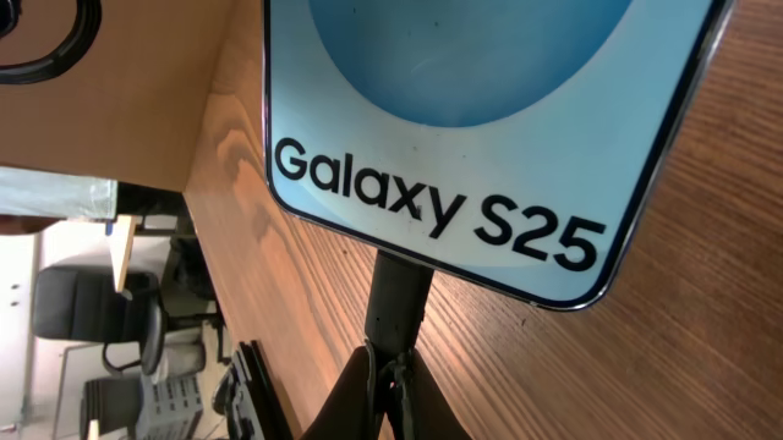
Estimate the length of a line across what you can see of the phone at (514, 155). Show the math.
True span ≈ 7.0 cm
Opposite edges: (264, 155), (664, 155)
Apparent span = 664 - 264 = 400 px
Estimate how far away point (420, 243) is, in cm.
7.3
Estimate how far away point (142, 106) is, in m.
0.590
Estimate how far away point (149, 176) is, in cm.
65.5
